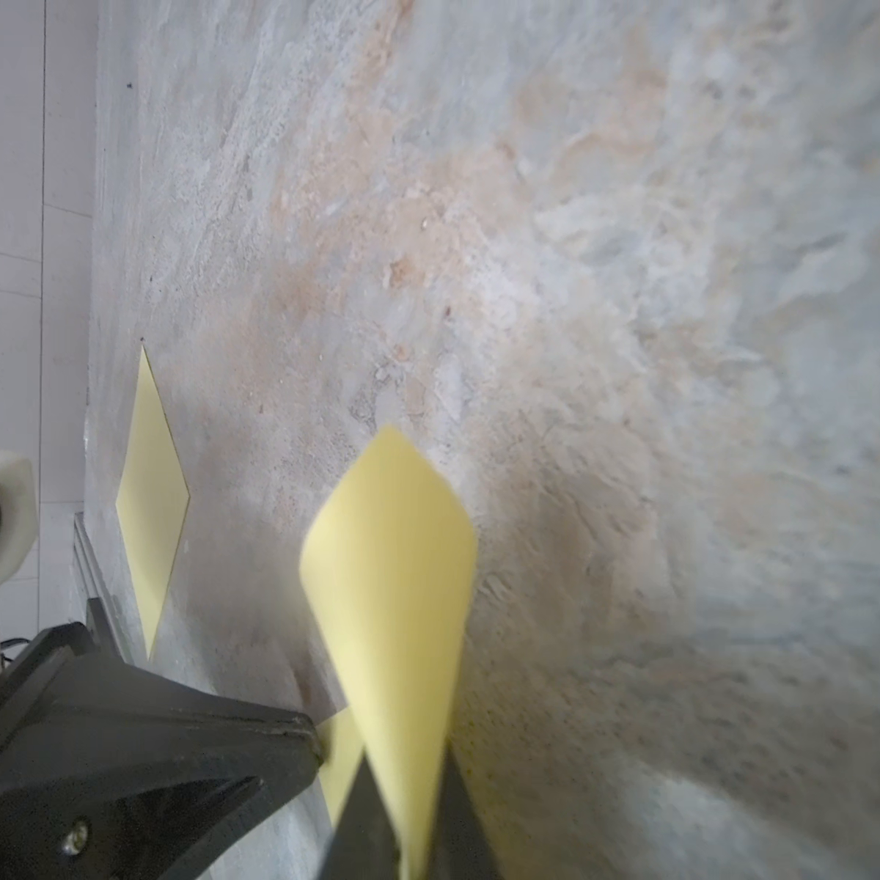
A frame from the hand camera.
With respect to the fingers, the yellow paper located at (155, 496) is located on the left.
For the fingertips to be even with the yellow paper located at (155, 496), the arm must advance twenty-two centimetres.
